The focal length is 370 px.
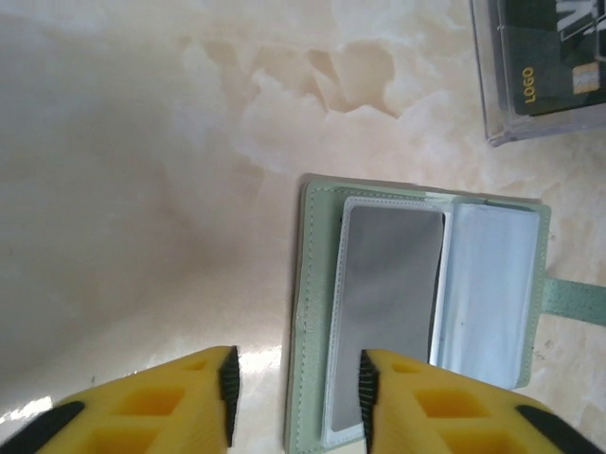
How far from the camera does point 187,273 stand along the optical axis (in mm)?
115

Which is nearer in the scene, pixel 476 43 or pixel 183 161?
pixel 183 161

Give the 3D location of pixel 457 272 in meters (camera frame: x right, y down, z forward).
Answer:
(0.073, 0.019, 0.169)

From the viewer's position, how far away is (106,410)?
61 millimetres

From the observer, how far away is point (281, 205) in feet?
0.42

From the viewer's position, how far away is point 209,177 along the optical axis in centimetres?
11.5

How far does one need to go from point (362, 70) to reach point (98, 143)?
0.10 m

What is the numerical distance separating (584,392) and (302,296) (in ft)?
0.85

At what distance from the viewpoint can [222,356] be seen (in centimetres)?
8.3

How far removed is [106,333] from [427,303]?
127mm

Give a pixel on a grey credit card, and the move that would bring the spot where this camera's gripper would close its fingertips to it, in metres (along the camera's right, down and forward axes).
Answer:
(390, 285), offset (0.039, -0.011, 0.062)

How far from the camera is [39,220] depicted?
94 mm

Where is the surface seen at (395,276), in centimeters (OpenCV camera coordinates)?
(4.1, 2.0, 15.6)

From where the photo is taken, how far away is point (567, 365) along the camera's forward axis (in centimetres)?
24.9

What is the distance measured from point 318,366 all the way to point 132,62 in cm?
11.9

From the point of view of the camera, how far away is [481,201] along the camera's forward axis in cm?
18.3

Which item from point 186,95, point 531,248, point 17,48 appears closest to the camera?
point 17,48

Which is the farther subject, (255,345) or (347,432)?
(347,432)
